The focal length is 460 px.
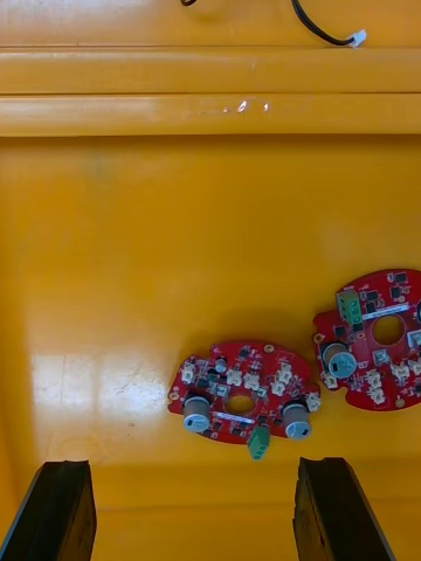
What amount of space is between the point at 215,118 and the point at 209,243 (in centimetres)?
9.6

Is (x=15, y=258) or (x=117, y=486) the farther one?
(x=117, y=486)

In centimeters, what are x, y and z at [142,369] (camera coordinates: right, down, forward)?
(-4.3, 5.6, 29.2)

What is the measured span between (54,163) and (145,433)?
0.185 metres

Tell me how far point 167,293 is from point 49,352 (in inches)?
3.30

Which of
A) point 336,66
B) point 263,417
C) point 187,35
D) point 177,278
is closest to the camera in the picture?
point 336,66

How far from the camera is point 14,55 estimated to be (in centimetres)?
16.0

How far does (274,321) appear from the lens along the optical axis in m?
0.283

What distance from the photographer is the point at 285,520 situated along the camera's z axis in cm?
33.4

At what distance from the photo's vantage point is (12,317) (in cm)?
27.3

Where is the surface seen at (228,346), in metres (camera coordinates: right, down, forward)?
(0.011, 0.038, 0.272)

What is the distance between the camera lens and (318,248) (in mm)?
265

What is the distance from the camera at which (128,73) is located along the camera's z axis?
0.165 m

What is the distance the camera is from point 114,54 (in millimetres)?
162

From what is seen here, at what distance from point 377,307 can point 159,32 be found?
194 mm

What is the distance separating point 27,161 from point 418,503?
0.354 m

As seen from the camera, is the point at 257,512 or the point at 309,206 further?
the point at 257,512

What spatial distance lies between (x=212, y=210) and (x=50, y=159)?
90 mm

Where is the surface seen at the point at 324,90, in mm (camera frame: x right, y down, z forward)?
(43, -72, 171)

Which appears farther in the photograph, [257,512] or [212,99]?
[257,512]

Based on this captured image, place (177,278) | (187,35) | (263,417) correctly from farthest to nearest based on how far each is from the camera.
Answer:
1. (263,417)
2. (177,278)
3. (187,35)

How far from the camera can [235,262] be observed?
0.266m

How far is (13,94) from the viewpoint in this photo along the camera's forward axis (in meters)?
0.166
